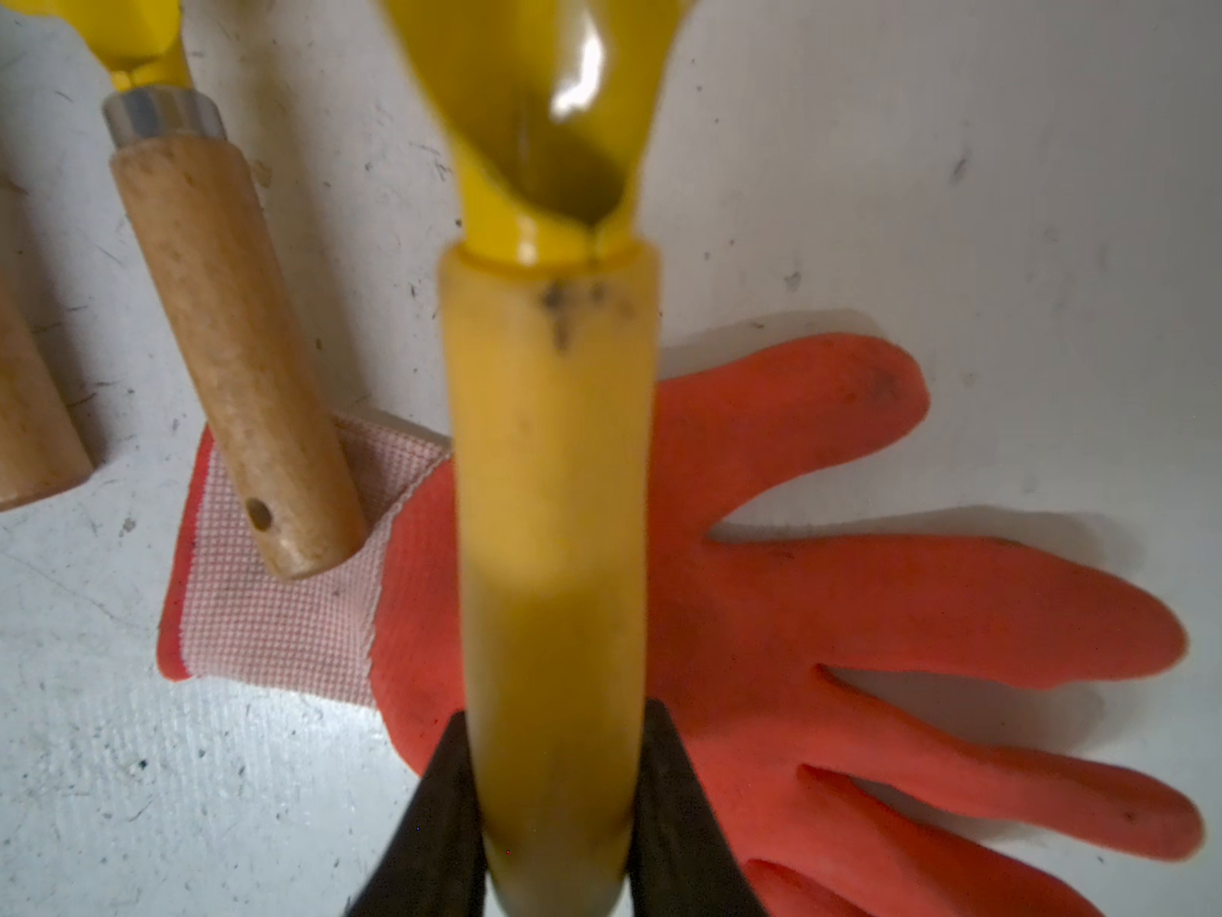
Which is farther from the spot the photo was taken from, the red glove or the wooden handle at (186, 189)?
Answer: red glove
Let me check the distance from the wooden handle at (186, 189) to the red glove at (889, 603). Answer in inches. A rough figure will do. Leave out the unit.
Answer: 6
